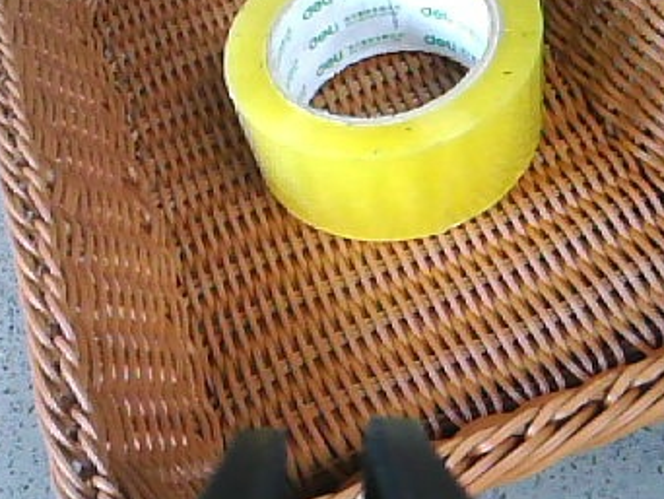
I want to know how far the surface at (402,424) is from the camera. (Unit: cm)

The surface at (402,424) sits about 11 cm away.

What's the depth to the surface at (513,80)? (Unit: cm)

It's 31 cm away.

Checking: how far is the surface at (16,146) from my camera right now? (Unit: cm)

It's about 33 cm away.

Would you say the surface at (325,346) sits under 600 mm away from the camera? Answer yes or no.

Yes

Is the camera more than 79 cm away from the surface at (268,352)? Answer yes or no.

No

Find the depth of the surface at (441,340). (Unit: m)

Around 0.32 m.

